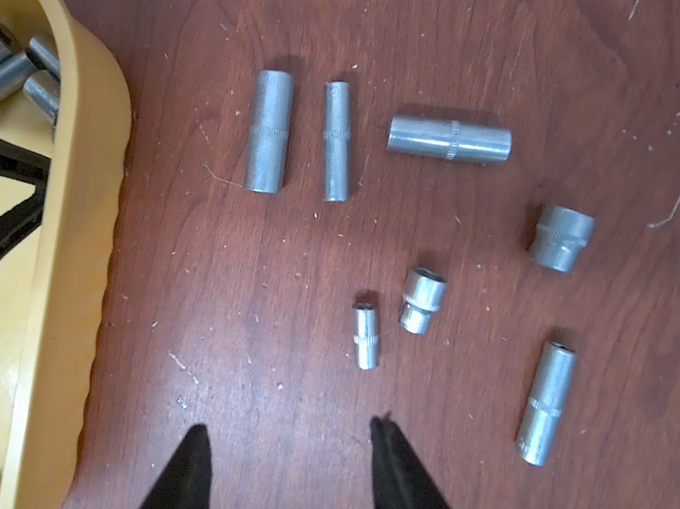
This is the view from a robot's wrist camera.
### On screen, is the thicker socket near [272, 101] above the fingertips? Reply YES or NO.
YES.

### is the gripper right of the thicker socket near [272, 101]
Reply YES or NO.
YES.

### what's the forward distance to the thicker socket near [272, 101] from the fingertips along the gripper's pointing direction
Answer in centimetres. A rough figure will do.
Approximately 12 cm.

